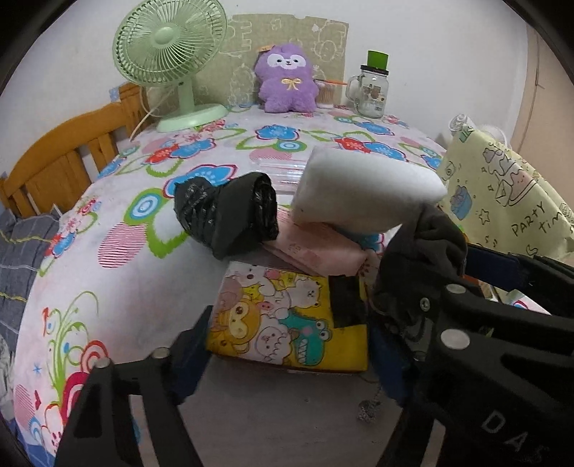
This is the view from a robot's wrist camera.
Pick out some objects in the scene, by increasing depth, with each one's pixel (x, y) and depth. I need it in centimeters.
dark gray cloth: [431, 237]; 8.1 cm
black plastic bag roll: [234, 217]; 11.6 cm
pink packet: [314, 248]; 14.4 cm
purple plush toy: [284, 72]; 37.1 cm
glass mason jar: [369, 100]; 42.3 cm
cotton swab container: [325, 99]; 46.5 cm

